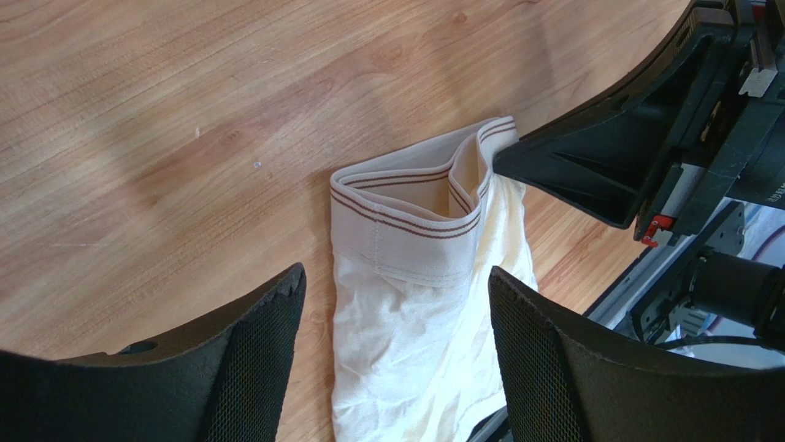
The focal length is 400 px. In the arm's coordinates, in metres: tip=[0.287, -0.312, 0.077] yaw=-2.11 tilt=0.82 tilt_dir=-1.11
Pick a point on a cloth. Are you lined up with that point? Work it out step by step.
Cloth: pixel (418, 253)
Going straight down, the gripper lands at: (337, 239)
Gap right in the image ≈ 0.032 m
Gap up in the image ≈ -0.004 m
Image right, in the arm's axes = (cos(yaw), sin(yaw)) = (cos(-2.11), sin(-2.11)) = (-0.513, -0.858)
Image up, in the arm's axes = (-sin(yaw), cos(yaw)) = (0.858, -0.513)
Move = gap right × image right + gap up × image up = 0.032 × (-0.513, -0.858) + (-0.004) × (0.858, -0.513) = (-0.020, -0.025) m
Target = tip + move = (0.287, -0.312) + (-0.020, -0.025) = (0.267, -0.337) m
Length of the move = √((-0.020)² + (-0.025)²) = 0.032 m
Lined up (within 0.02 m)? 0.032 ≥ 0.02, so no
